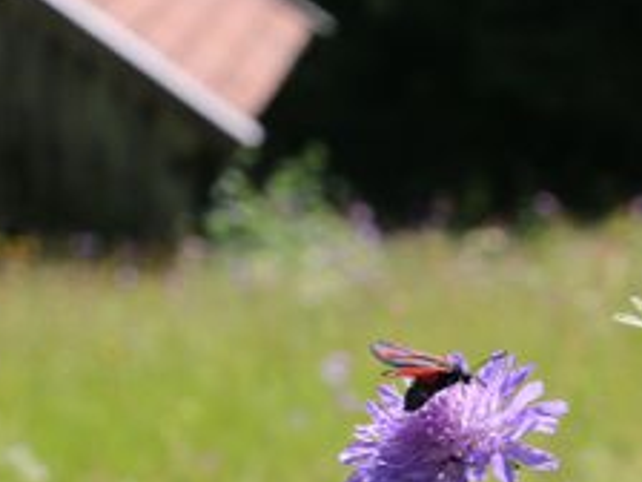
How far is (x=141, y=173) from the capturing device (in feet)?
46.1

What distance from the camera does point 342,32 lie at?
70.8 feet

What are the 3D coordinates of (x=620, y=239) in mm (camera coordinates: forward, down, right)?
(11600, -7, 1921)

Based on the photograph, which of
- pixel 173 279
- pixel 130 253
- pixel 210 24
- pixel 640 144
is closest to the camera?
pixel 173 279

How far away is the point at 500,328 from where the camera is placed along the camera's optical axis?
772 cm

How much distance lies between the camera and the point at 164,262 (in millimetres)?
12797

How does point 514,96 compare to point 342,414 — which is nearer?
point 342,414

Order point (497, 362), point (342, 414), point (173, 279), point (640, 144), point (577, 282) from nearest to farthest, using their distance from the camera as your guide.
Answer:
point (497, 362) → point (342, 414) → point (577, 282) → point (173, 279) → point (640, 144)

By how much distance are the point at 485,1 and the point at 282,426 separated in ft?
46.6

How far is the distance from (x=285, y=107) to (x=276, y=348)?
1448 centimetres

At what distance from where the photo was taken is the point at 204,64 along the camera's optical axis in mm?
14315

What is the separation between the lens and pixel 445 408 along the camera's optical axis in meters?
1.36

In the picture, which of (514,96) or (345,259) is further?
(514,96)

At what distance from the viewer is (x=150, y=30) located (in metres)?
14.3

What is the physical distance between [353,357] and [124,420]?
1059 mm

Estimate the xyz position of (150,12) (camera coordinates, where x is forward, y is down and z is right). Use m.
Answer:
(14.81, -1.86, -1.40)

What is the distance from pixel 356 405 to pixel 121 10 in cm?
886

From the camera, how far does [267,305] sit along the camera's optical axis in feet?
29.3

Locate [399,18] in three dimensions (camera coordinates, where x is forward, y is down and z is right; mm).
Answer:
(21178, -2588, 917)

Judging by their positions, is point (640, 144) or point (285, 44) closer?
point (285, 44)

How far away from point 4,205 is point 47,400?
7.80 meters

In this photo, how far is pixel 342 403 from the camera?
248 inches

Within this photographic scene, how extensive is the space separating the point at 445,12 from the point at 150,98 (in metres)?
7.56
